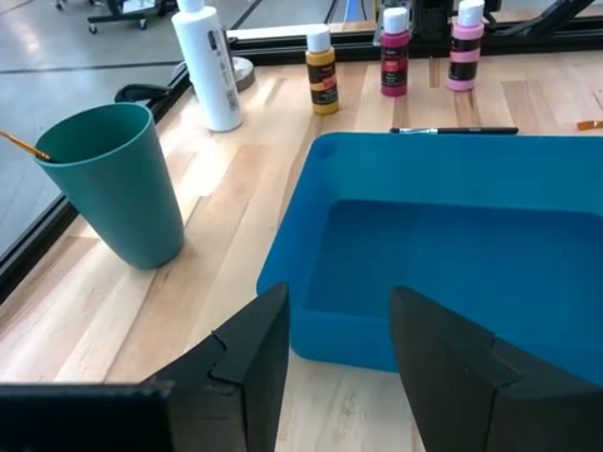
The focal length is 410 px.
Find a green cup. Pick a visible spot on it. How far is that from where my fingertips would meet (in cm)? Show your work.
Where the fingertips would meet: pixel (340, 300), depth ~ 11.0 cm
Green cup: pixel (107, 170), depth ~ 28.1 cm
Forward = object depth - fingertip depth = 28.1 - 11.0 = 17.1 cm
Right of the fingertips ~ -14.5 cm
Down from the fingertips ~ -6.0 cm
Total distance = sqrt(forward**2 + right**2 + down**2) = sqrt(17.1**2 + (-14.5)**2 + (-6.0)**2) = 23.2 cm
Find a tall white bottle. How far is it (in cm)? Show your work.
Pixel: (196, 24)
Edge pixels: (188, 69), (229, 57)
Span in pixels = sqrt((229 - 188)**2 + (69 - 57)**2) = 43 px
Real span ~ 4.9 cm
Depth = focal length * real span / span in pixels = 410 * 4.9 / 43 = 46.7 cm
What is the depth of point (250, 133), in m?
0.504
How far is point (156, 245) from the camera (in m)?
0.347
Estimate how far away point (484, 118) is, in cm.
46.2
